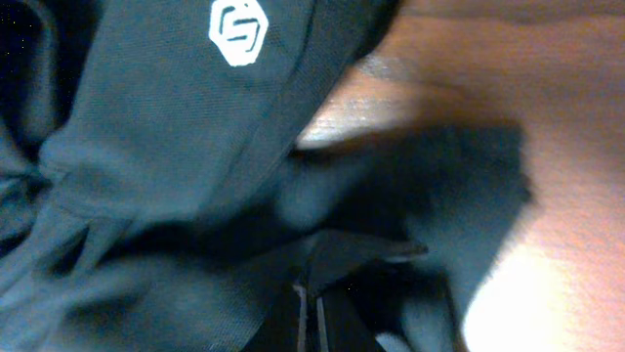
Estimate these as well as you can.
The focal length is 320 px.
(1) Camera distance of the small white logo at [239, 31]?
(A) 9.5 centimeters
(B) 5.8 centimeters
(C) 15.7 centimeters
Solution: (A)
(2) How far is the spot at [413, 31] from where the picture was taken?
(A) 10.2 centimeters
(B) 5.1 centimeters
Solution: (A)
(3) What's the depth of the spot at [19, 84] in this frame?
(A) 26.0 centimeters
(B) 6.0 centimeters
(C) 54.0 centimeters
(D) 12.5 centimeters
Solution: (D)
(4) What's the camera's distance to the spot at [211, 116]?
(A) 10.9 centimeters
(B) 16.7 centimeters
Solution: (A)
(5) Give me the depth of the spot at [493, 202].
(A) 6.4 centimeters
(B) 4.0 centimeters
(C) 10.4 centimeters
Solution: (C)
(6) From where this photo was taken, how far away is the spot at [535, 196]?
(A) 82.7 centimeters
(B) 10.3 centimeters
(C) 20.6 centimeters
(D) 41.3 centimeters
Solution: (B)
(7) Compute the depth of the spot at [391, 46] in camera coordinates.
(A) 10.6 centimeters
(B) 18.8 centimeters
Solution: (A)
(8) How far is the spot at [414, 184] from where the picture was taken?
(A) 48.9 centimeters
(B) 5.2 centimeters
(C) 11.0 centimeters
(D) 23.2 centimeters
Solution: (C)
